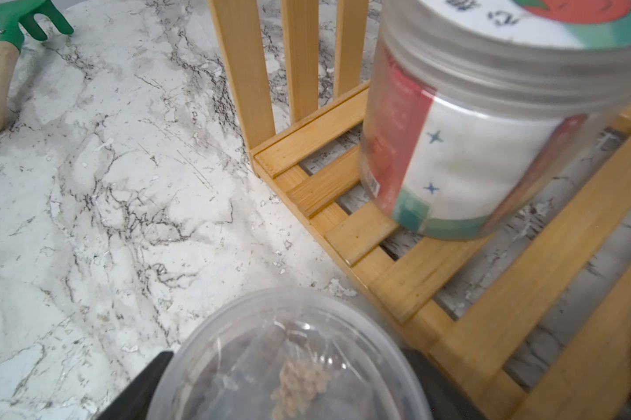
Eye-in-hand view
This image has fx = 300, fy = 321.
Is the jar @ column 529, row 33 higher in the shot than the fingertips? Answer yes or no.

Yes

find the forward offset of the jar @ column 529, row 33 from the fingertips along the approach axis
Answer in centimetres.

2.4cm

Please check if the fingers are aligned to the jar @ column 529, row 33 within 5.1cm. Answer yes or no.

No

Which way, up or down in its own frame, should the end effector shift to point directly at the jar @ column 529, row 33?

Up

